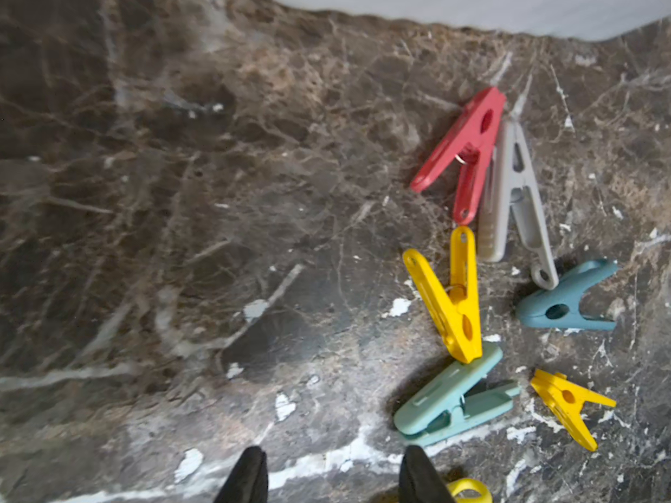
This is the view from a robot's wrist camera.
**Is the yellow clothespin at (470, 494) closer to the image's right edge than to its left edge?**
yes

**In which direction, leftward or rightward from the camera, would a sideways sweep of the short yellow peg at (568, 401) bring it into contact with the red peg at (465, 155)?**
leftward

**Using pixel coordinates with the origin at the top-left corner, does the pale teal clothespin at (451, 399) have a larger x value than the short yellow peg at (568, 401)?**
no

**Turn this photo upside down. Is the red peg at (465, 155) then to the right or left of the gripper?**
left

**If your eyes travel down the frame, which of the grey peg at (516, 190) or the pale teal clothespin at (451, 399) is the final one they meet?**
the pale teal clothespin

